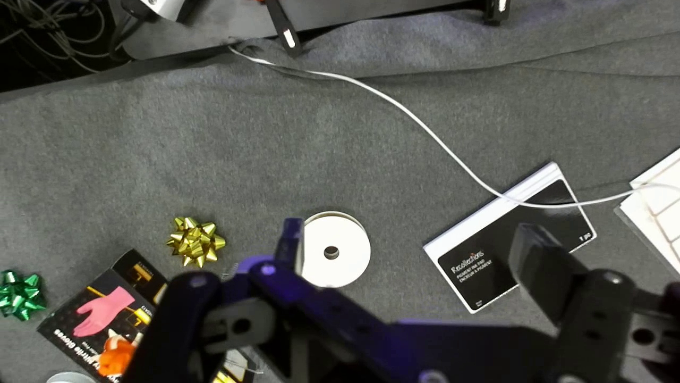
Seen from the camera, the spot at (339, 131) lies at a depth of 47.3 centimetres.
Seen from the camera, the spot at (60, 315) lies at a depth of 46.0 centimetres.
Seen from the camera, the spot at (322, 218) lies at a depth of 48.4 centimetres.
